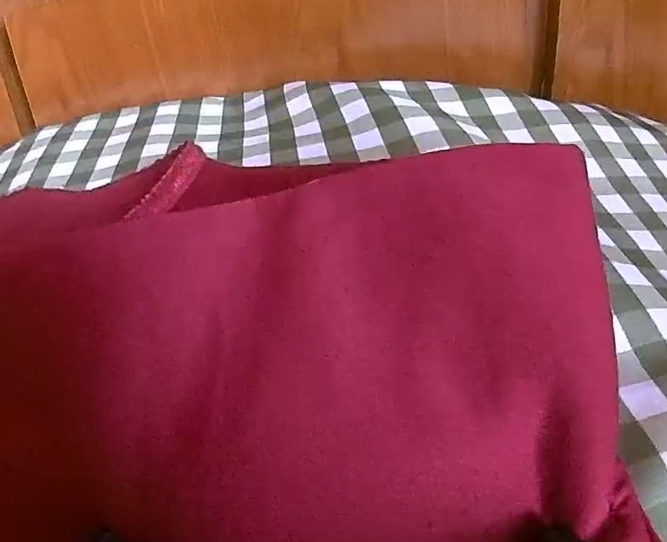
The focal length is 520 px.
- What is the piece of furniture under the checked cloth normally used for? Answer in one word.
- Sleeping
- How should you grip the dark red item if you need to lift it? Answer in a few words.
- Pinch the fabric gently
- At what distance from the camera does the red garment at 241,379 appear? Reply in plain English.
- 5.0 inches, roughly.
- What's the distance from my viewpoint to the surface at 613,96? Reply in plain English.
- Roughly 15.0 inches from the viewpoint.
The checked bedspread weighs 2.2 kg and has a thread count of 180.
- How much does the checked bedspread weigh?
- The checked bedspread weighs 2.2 kg.
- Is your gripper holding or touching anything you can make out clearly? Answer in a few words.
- Not clear from this view
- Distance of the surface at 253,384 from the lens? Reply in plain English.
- 5.0 inches.
